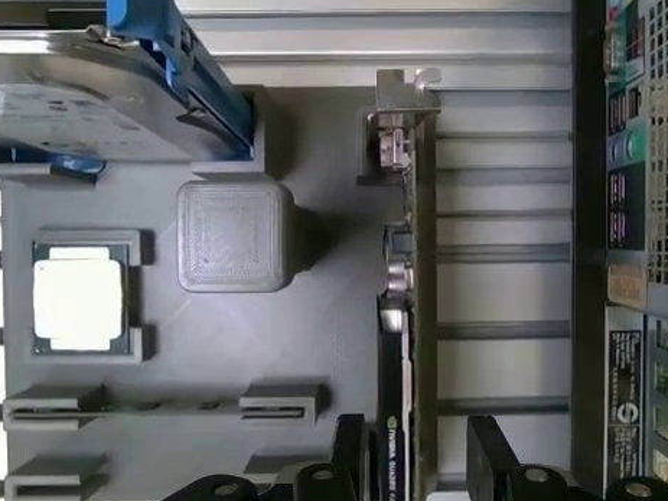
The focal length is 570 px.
What's the z-distance of point column 354, row 407 from the camera, in centimetres? Leave out the unit. 28.5
The grey tray at column 319, row 315 — depth, in centimetres? Leave out the unit. 28.5
Let me know the depth of the gpu at column 407, row 309. Answer in centimetres. Leave out the unit. 21.2
Is the camera more than 9 cm away from point column 127, row 48? Answer yes or no. yes
